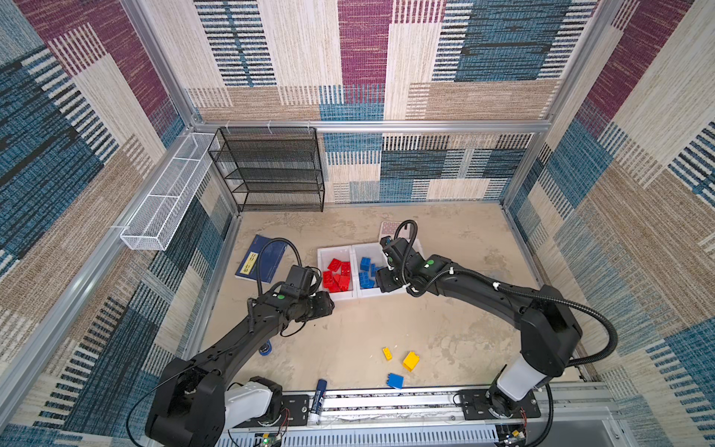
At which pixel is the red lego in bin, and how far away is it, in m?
(333, 265), 1.009 m
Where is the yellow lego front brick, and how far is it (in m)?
(410, 362), 0.804 m
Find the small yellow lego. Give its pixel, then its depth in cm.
(387, 353), 82.5 cm
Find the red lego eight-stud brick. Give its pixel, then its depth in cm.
(343, 283), 95.2 cm
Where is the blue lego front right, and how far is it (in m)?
(394, 380), 0.795 m
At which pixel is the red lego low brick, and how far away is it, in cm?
(346, 272), 99.6 cm
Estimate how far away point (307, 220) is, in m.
1.182
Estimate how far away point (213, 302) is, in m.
0.976
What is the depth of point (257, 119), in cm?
95.1
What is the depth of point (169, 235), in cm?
69.7
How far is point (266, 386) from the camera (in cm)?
65.1
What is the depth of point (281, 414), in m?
0.738
